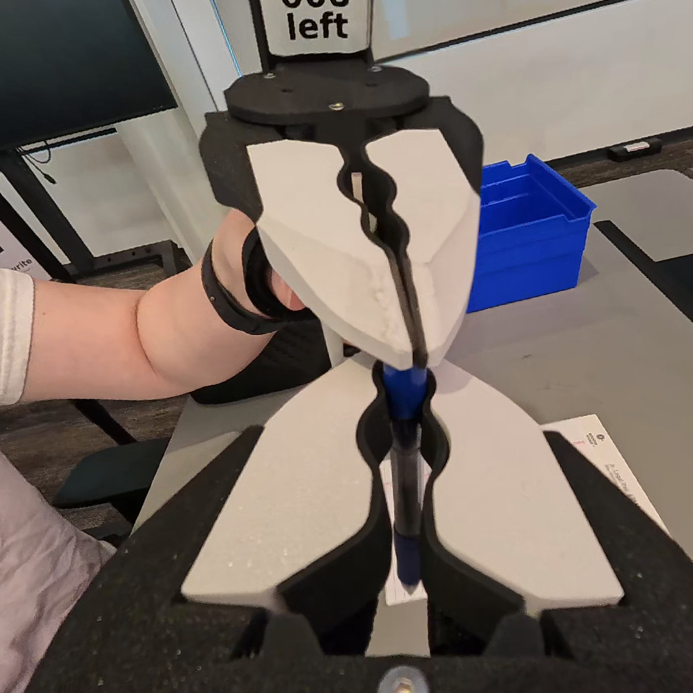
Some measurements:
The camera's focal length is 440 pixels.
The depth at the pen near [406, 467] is 0.127 metres.
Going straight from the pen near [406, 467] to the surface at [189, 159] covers 2.793 metres.
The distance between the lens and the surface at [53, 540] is 0.407 metres.
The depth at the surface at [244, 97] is 0.164 metres.
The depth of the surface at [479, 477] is 0.077 metres.
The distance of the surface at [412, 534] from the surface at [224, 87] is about 2.898 metres.
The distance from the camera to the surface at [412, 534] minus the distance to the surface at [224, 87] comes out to -2.464 metres.
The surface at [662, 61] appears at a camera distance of 2.402 metres.
